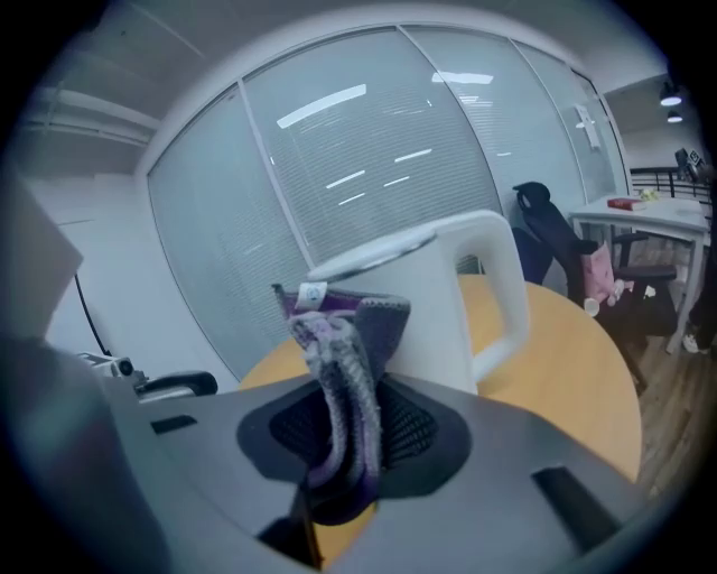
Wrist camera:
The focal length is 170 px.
[request] Is point (335, 248) less than 360 mm from the camera? Answer in JSON.
[reply] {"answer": false}
[request] Please compute the straight-line distance between the kettle wall seen at (431, 304) and point (505, 316). Answer in millimeters. Answer in JSON.
[reply] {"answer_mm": 85}
[request] From this vantage point, how far off is point (505, 316), in millimeters? Answer in JSON.
[reply] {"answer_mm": 127}
[request] Which of these is closer to the viewer: the kettle wall seen at (431, 304) or point (203, 274)? Answer in JSON.
[reply] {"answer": "kettle wall seen at (431, 304)"}
[request] From where this photo was taken, how far away is point (390, 145), in millimeters? Answer in JSON.
[reply] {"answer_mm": 669}
[request] Distance between point (335, 248) and point (290, 192) please
Answer in millimeters. Answer in JSON.
[reply] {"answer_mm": 367}
[request] In this image, is point (264, 312) over 2000 mm away from the camera? Answer in JSON.
[reply] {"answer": false}
